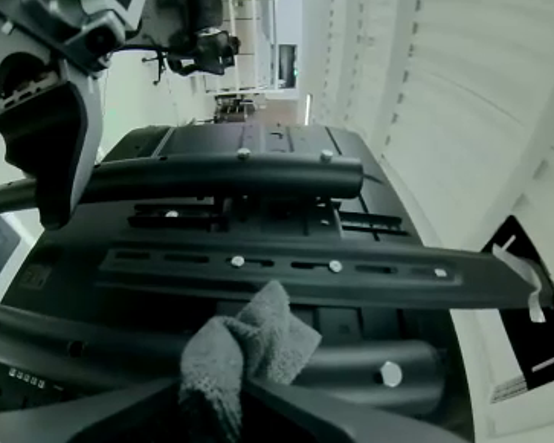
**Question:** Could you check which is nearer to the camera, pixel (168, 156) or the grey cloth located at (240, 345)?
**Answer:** The grey cloth located at (240, 345).

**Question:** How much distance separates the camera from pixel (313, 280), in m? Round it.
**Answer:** 0.20 m.

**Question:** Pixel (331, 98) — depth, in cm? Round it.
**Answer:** 431 cm.

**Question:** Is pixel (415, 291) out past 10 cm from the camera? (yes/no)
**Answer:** Yes.

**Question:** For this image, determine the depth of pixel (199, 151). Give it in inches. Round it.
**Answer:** 21 in.

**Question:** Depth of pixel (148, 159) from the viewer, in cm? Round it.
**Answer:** 24 cm.

